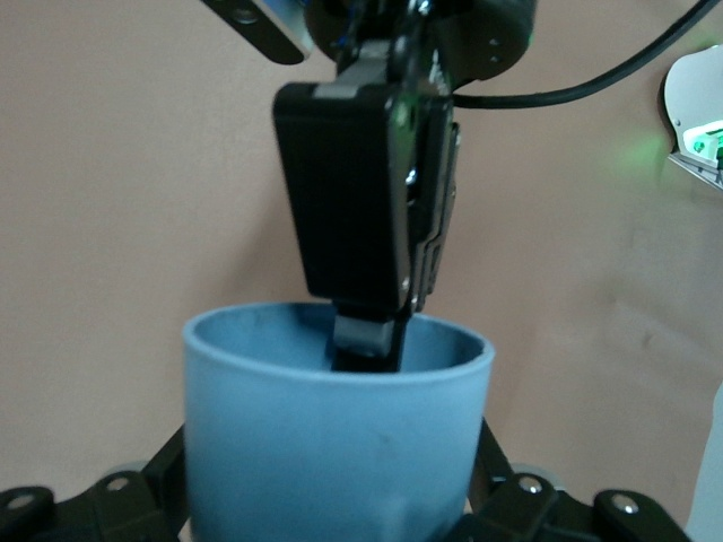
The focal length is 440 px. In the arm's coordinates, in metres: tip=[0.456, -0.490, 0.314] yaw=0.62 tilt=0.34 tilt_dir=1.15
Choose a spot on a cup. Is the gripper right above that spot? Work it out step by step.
Cup: at (337, 435)
Going straight down, the gripper lands at: (337, 441)
Error right in the picture: about -0.017 m
Error up in the picture: about 0.023 m
Picture right, in the arm's axes = (cos(yaw), sin(yaw)) = (cos(0.62), sin(0.62)) = (0.814, 0.581)
Picture up, in the arm's axes = (-sin(yaw), cos(yaw)) = (-0.581, 0.814)
Move = error right * picture right + error up * picture up = -0.017 * (0.814, 0.581) + 0.023 * (-0.581, 0.814) = (-0.027, 0.009) m
New position = tip + move = (0.456, -0.490) + (-0.027, 0.009) = (0.429, -0.481) m
Length of the move = sqrt((-0.027)^2 + 0.009^2) = 0.028 m
Lined up (within 0.02 m)? 0.028 >= 0.02, so no
